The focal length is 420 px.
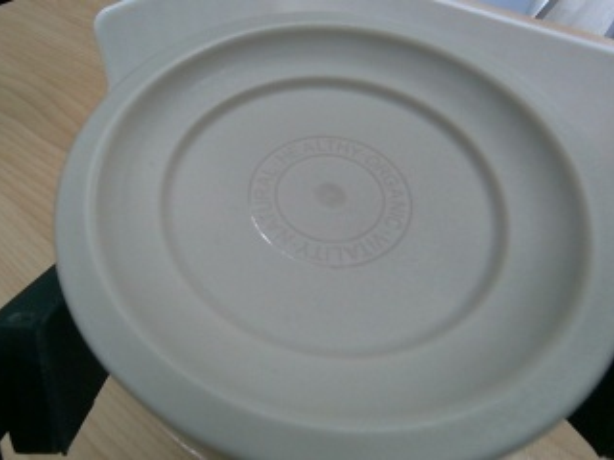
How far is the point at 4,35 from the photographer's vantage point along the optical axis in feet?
1.155

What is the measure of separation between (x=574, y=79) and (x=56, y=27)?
407mm

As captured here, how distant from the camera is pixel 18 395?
0.215 ft

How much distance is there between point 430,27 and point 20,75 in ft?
1.009

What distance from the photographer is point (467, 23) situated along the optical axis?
208 millimetres

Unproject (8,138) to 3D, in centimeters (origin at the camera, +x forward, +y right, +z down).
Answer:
(26.3, -20.1, -6.2)

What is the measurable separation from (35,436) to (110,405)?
0.106m

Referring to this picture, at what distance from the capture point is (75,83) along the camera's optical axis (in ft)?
1.008

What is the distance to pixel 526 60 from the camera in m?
0.201

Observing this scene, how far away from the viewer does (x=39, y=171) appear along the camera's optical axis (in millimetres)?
245

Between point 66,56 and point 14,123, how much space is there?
0.305 feet

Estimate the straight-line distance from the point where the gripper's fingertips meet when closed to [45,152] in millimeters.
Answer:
230

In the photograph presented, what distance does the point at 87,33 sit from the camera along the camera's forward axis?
0.359 meters

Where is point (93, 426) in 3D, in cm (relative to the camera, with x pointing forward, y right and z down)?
(15.7, -8.5, 7.8)

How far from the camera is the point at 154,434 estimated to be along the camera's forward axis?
0.516ft

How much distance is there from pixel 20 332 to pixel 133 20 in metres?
0.186

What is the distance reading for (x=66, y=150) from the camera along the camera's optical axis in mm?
258

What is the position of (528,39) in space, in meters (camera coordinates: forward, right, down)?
(0.197, 0.100, -0.086)

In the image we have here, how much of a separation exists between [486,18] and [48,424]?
228 mm
